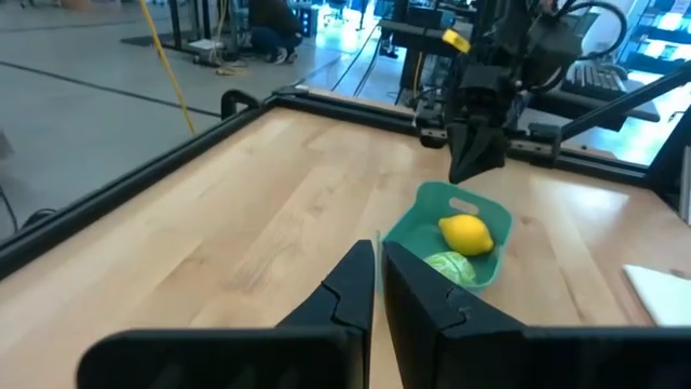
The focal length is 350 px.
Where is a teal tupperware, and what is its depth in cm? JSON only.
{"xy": [416, 233], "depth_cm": 39.3}
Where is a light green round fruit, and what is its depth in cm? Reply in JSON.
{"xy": [447, 263], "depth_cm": 30.4}
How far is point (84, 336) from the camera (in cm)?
24.6
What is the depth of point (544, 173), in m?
0.600
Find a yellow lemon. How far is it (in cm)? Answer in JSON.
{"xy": [464, 228], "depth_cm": 36.0}
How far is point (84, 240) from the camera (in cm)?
32.4
